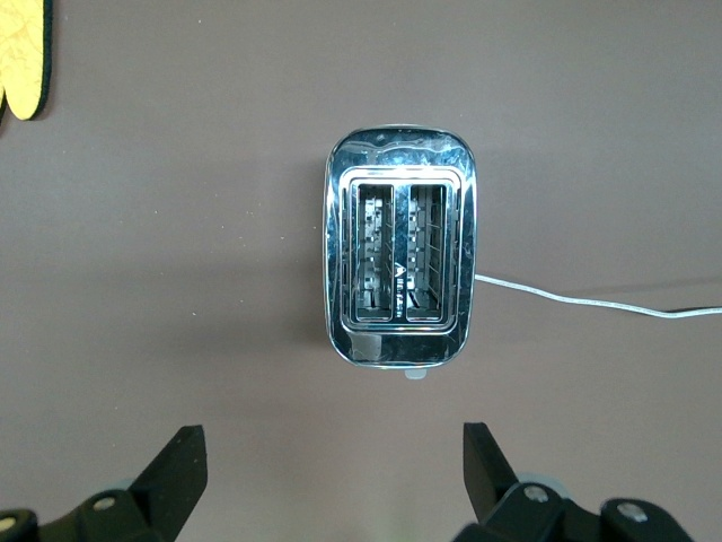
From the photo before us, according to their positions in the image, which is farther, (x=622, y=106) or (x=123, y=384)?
(x=123, y=384)

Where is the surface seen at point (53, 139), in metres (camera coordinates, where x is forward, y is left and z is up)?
(0.597, 0.429, 0.184)

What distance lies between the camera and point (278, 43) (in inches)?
22.63

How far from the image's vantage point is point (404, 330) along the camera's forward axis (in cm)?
45.3

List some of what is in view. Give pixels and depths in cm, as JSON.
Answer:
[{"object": "toaster", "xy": [403, 262], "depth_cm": 44.0}]

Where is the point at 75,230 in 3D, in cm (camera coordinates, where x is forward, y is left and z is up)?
(61.6, 41.1, 6.0)

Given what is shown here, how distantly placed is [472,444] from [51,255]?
0.682 metres

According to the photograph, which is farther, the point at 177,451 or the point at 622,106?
the point at 622,106

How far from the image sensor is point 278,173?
0.602 metres

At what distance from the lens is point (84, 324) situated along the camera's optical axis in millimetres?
638

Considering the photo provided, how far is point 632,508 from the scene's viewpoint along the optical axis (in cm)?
9.8

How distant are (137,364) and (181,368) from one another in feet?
0.218

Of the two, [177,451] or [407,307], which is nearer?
[177,451]

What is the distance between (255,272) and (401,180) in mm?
290

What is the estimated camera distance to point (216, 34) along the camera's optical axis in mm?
574

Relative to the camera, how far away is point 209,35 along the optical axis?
1.884 feet

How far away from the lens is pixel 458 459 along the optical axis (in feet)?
2.201

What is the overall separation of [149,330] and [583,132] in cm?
67.6
